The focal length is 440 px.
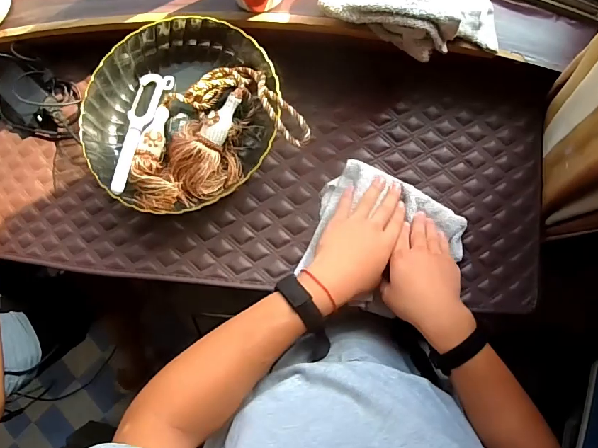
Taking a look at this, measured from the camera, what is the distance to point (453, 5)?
450mm

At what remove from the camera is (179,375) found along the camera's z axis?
15.01 inches

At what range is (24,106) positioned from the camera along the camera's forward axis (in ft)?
1.82

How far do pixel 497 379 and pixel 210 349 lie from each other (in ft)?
0.97

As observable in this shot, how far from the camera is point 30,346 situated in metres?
0.66

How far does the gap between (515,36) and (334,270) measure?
16.37 inches

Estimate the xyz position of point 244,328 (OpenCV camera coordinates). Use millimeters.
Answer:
(-55, 102, 420)

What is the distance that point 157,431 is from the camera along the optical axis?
345 mm

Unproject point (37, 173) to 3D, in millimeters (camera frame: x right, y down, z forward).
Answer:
(-414, -83, 593)

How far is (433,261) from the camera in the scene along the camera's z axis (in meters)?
0.48

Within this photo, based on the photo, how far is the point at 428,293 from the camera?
1.481 feet

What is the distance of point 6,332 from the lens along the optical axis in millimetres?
604

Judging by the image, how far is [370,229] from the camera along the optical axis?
0.50m

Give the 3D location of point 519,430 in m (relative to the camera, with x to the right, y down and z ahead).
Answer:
(0.226, 0.216, 0.373)
